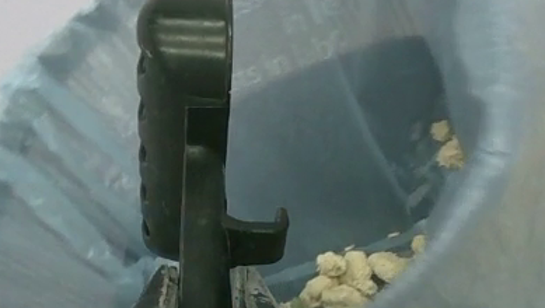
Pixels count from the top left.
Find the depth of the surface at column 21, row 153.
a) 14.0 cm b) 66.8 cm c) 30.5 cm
c)
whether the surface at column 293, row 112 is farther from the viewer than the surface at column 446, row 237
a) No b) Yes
b)
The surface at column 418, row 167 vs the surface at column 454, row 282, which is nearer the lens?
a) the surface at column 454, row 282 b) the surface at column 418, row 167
a)
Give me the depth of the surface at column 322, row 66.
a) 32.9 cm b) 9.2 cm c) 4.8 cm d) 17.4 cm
a)
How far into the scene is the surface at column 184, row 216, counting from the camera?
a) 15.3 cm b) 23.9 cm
a)
